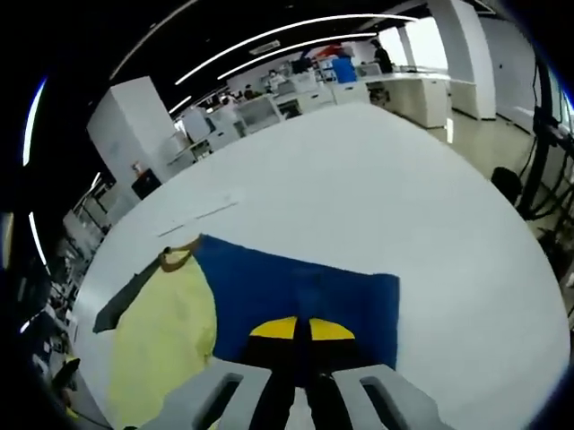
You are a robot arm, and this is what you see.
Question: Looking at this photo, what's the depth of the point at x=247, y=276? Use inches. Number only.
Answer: 8.8

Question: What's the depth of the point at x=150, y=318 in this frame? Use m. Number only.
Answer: 0.226

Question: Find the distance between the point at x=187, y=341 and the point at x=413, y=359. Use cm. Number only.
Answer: 24.1

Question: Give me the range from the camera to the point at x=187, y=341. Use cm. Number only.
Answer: 17.6

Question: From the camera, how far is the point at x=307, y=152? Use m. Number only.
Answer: 0.423

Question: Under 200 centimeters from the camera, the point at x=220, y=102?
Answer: Nope.

